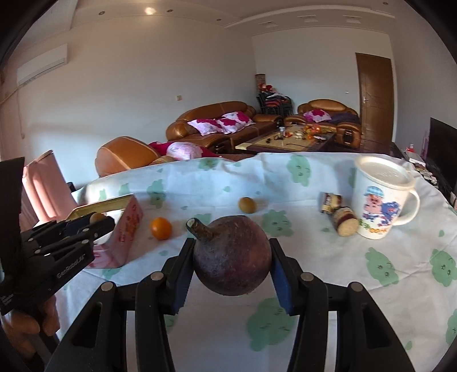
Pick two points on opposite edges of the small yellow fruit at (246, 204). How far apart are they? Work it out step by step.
Physical span ≈ 3.0 cm
Edges: (238, 203), (256, 206)
Apparent span = √((256 - 238)² + (206 - 203)²) = 18 px
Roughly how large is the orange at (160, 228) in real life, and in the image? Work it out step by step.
Physical span ≈ 3.7 cm
Edges: (152, 220), (169, 237)
Apparent span = √((169 - 152)² + (237 - 220)²) = 24 px
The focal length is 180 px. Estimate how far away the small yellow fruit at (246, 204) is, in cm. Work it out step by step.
Distance from the camera = focal length × physical span / apparent span = 180 × 3.0 / 18 = 30.0 cm
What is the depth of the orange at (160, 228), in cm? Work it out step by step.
Distance from the camera = focal length × physical span / apparent span = 180 × 3.7 / 24 = 27.8 cm
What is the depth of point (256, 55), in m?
3.53
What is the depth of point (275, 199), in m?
0.30
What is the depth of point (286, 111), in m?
3.63
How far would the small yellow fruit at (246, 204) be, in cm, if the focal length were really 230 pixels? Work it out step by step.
Distance from the camera = focal length × physical span / apparent span = 230 × 3.0 / 18 = 38.3 cm
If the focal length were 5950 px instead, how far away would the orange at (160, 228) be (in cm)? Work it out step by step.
Distance from the camera = focal length × physical span / apparent span = 5950 × 3.7 / 24 = 917.3 cm
